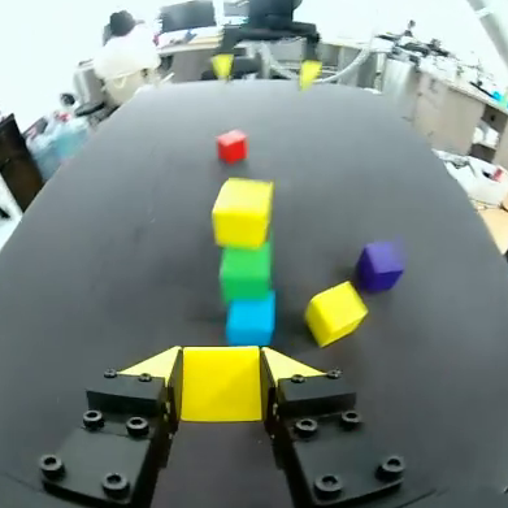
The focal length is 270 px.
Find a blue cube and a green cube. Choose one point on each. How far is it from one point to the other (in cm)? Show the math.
Blue cube: pixel (250, 326), depth ≈ 17.6 cm
Green cube: pixel (243, 268), depth ≈ 17.2 cm
Offset in the image plane ≈ 4.0 cm
Depth offset = 17.6 - 17.2 = 0.4 cm
Straight-line distance = √(offset in the image plane² + depth offset²) = √(4.0² + 0.4²) = 4.0 cm
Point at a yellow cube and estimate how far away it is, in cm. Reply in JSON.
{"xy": [241, 212], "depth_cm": 16.0}
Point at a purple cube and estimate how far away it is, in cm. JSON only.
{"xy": [380, 268], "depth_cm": 19.5}
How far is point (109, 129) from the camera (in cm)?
50.3
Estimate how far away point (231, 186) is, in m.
0.176
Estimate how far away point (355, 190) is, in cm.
30.7
